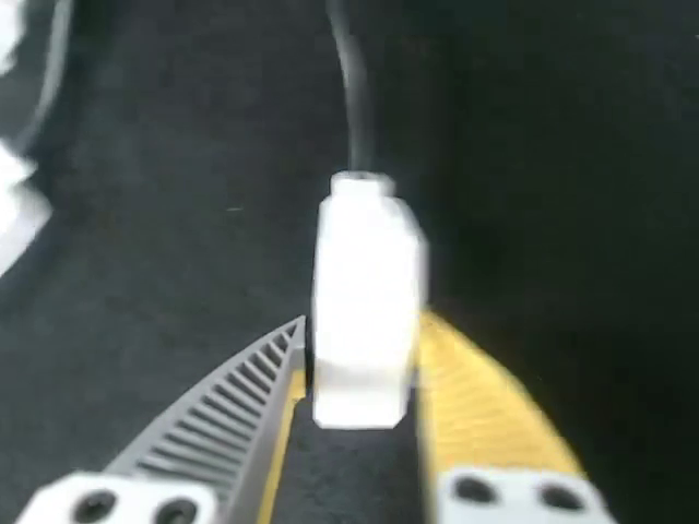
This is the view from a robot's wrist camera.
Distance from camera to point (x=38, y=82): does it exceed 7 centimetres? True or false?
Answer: True
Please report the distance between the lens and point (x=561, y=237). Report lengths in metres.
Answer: The camera is 0.131 metres from point (x=561, y=237).
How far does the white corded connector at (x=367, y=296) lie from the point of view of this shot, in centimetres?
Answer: 10.9 centimetres from the camera.
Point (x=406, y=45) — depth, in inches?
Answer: 5.0 inches from the camera.
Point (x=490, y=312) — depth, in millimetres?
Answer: Approximately 136 millimetres.
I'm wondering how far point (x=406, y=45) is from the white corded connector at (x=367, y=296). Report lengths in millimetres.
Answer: Close to 66 millimetres.
